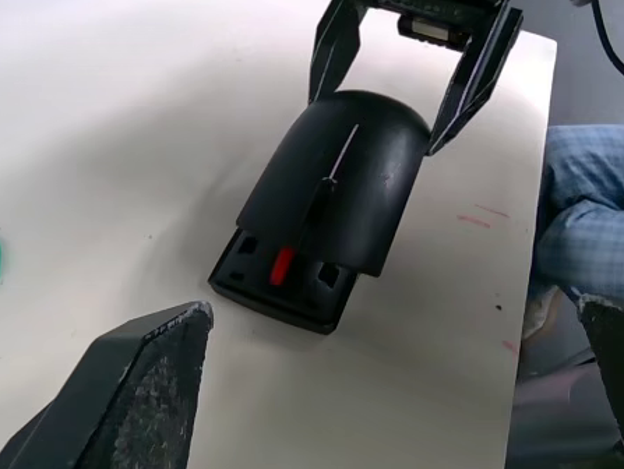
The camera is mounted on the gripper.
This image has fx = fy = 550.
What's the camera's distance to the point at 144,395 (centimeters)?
7.1
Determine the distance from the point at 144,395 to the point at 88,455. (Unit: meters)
0.014
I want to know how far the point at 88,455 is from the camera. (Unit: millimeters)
57
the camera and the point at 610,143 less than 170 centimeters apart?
yes
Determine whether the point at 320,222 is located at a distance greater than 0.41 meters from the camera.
no
